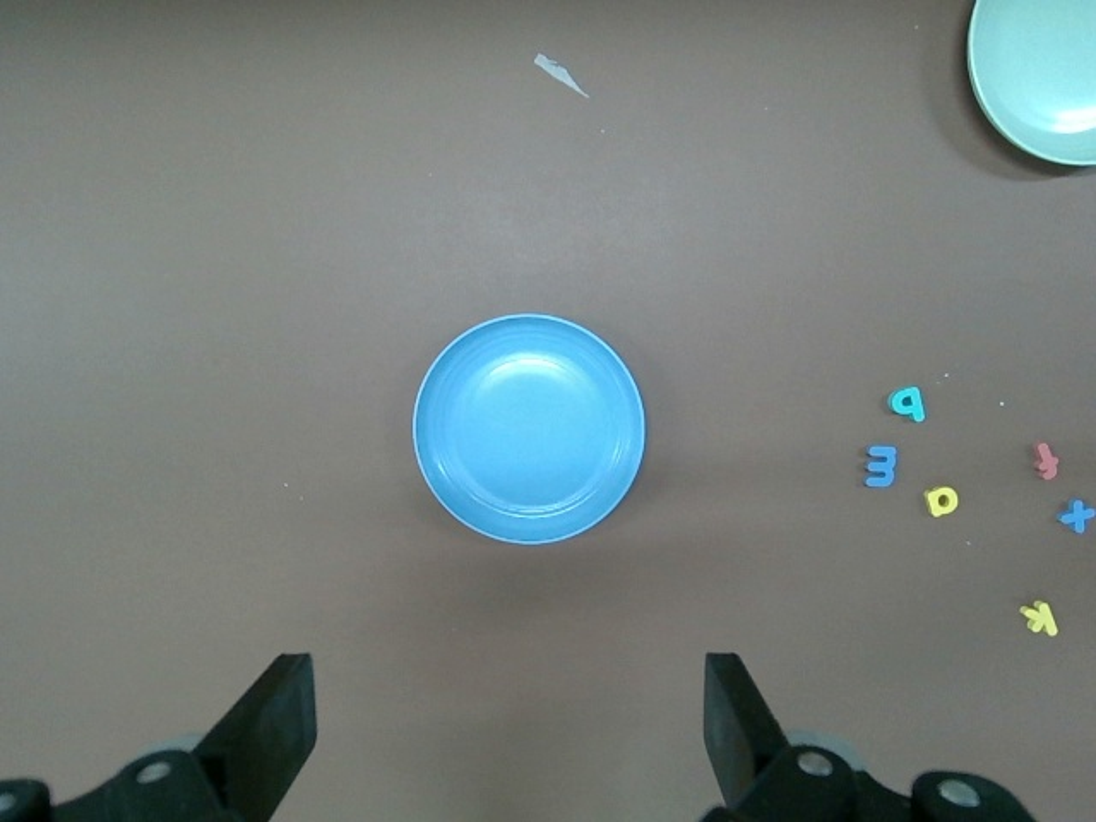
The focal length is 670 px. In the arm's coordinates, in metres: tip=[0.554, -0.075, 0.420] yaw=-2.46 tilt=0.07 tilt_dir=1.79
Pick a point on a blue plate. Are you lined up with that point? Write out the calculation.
Blue plate: pixel (526, 406)
Spot straight below the gripper: (556, 417)
Error right in the image ≈ -0.027 m
Error up in the image ≈ 0.010 m
Image right, in the arm's axes = (cos(yaw), sin(yaw)) = (cos(-2.46), sin(-2.46)) = (-0.777, -0.630)
Image up, in the arm's axes = (-sin(yaw), cos(yaw)) = (0.630, -0.777)
Move = error right × image right + error up × image up = -0.027 × (-0.777, -0.630) + 0.010 × (0.630, -0.777) = (0.027, 0.009) m
Goal = tip + move = (0.554, -0.075) + (0.027, 0.009) = (0.581, -0.066) m
Distance to move = √(0.027² + 0.009²) = 0.028 m
Lined up (within 0.02 m)? 0.028 ≥ 0.02, so no
